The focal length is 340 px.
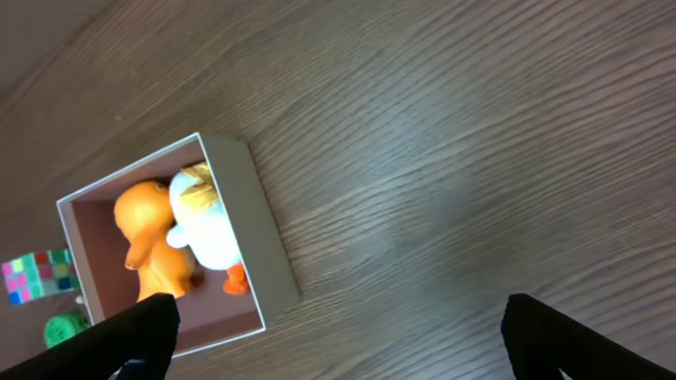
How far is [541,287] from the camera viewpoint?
329 mm

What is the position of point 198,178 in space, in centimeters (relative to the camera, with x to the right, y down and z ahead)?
(-15.1, -1.1, 37.7)

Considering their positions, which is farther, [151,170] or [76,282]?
[76,282]

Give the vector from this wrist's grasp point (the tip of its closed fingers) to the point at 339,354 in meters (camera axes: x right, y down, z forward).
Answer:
(0.005, 0.151, 0.289)

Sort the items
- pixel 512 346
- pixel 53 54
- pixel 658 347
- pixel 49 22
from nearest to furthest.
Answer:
pixel 512 346 → pixel 658 347 → pixel 49 22 → pixel 53 54

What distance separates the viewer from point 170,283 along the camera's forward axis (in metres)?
0.373

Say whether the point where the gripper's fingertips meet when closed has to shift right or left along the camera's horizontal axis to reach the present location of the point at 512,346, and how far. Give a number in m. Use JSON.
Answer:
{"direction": "right", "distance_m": 0.046}

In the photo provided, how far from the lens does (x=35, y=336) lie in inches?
19.90

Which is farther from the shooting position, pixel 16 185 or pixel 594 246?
pixel 16 185

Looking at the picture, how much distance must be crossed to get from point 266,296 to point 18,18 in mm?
474

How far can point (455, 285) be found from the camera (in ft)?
1.148

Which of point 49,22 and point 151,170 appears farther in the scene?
point 49,22

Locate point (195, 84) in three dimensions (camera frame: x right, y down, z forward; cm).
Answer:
(-17.4, -13.0, 42.8)

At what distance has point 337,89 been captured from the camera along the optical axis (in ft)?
1.246

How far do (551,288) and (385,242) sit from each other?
6.50 inches

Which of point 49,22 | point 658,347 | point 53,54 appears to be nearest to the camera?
point 658,347

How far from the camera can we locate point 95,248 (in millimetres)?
383

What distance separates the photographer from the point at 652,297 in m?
0.306

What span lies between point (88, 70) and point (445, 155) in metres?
0.492

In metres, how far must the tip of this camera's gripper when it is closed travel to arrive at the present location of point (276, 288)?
0.268

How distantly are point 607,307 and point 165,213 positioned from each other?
1.504 ft

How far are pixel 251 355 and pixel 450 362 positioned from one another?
0.752ft

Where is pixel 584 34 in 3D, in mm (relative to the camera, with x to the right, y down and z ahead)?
(233, -144, 317)

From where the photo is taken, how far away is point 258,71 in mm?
405

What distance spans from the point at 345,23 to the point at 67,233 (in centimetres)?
37.9

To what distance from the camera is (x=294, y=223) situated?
39.5 cm

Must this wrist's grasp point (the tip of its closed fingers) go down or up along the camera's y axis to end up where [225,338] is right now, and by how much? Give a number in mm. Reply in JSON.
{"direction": "down", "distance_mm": 109}
